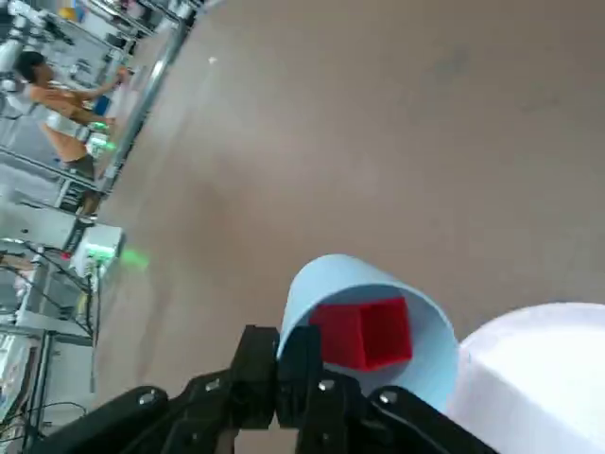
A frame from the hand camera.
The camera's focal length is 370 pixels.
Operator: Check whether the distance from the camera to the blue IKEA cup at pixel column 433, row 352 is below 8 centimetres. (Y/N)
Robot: N
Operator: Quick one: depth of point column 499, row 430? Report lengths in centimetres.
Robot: about 22.3 centimetres
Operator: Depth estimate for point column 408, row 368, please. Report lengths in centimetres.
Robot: about 17.0 centimetres
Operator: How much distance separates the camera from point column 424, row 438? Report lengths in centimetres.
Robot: about 8.4 centimetres
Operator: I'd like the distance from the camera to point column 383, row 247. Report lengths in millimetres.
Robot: about 360 millimetres
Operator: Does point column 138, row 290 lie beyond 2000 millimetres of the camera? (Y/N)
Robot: N
